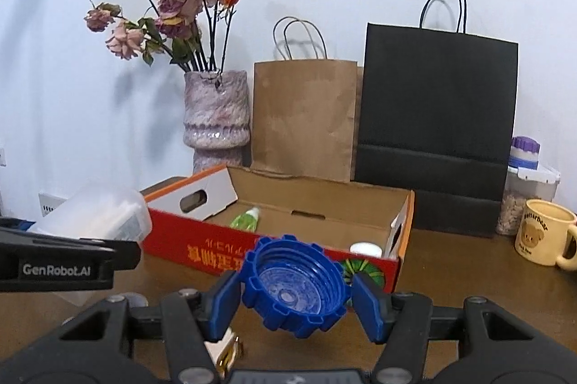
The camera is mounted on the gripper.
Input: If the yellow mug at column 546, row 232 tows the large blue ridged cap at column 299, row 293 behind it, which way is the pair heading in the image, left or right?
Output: right
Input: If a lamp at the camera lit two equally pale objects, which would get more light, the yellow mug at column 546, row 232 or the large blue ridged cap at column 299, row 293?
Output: the large blue ridged cap
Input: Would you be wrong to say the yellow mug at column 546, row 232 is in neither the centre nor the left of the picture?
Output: no
